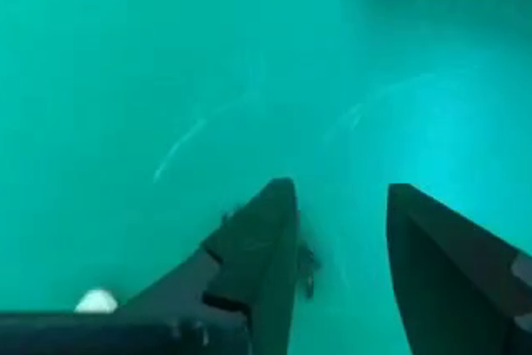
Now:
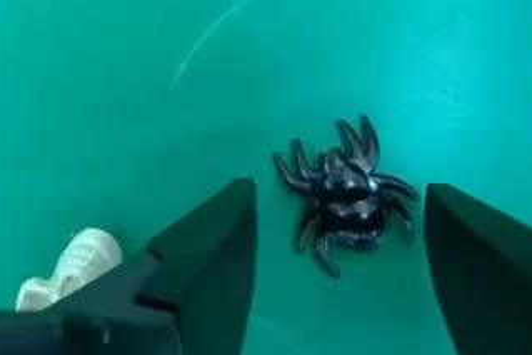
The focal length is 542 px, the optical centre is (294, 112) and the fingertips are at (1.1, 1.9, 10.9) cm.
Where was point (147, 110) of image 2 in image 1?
[138, 199]
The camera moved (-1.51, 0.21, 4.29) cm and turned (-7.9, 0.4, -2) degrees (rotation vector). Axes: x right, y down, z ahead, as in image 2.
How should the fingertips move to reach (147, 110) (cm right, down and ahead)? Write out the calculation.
Match in image 1: (138, 199)
Lens distortion: small
With the camera's turn undone = (138, 199) rotated by (7.9, -0.4, 2) degrees = (134, 118)
Shift in x = 134 - 147 = -13 px
Pixels from centre = 134 - 294 = -160 px
Depth = (focal length · move right - pixels from centre · move ahead) / shift = (542 · (-1.51) - (-160) · 4.29) / (-13) = (-818.42 - (-686.4)) / (-13) = -132.02 / (-13) = 10.2 cm
Right of the camera = (x - centre x) · depth / focal length = (147 - 294) · 10.2 / 542 = -2.8 cm
Down from the camera = (y - centre y) · depth / focal length = (110 - 112) · 10.2 / 542 = 0.0 cm
From the fingertips = (right, down, depth) - fingertips = (-2.8, 0.0, 10.2) - (1.1, 1.9, 10.9) = (-3.9, -1.9, -0.7) cm
Would closing now pinch that exact spot? no
